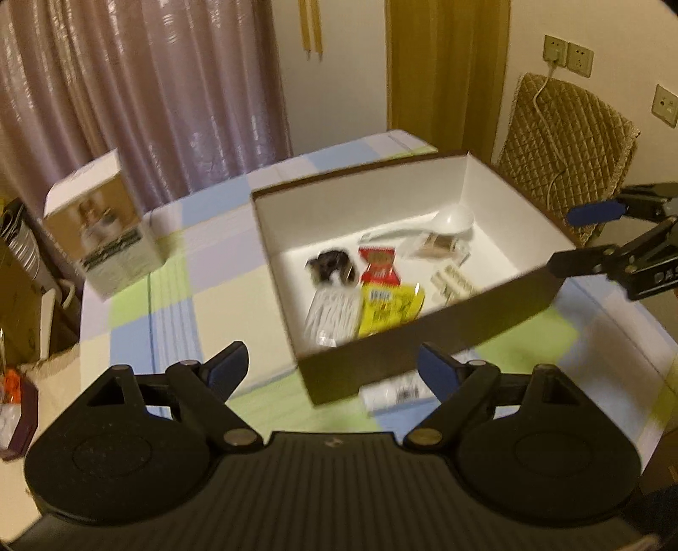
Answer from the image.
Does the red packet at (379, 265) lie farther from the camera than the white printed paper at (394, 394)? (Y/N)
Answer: Y
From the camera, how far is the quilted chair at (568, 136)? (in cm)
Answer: The camera is separated from the quilted chair at (568, 136) by 65 cm.
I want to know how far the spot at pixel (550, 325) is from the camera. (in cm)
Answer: The distance from the camera to the spot at pixel (550, 325) is 34 cm.
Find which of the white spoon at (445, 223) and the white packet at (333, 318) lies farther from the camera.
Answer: Of the white spoon at (445, 223) and the white packet at (333, 318), the more remote from the camera is the white spoon.
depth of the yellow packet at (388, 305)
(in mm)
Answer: Seen from the camera, the yellow packet at (388, 305) lies at a depth of 377 mm.
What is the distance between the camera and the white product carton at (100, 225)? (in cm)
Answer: The distance between the lens and the white product carton at (100, 225) is 36 cm.
